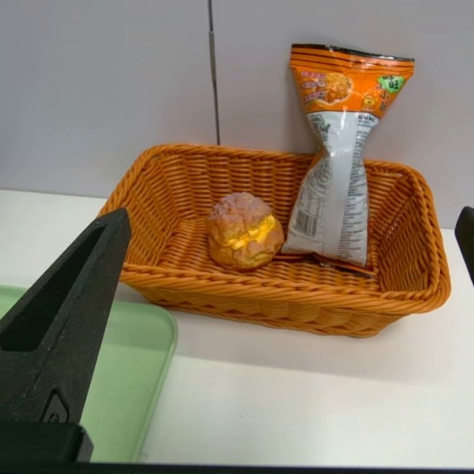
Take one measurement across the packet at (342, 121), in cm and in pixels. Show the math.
Real span ~ 18.8 cm
Edges: (320, 255), (354, 50)
Span in the image = sqrt((354 - 320)**2 + (255 - 50)**2) = 208 px
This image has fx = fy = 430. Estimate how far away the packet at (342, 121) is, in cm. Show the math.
Distance = focal length * real span / span in the image = 430 * 18.8 / 208 = 38.9 cm
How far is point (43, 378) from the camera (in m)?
0.067
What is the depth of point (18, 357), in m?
0.068
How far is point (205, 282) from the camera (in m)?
0.320
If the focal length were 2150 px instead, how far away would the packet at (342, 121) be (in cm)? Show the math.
Distance = focal length * real span / span in the image = 2150 * 18.8 / 208 = 194.3 cm
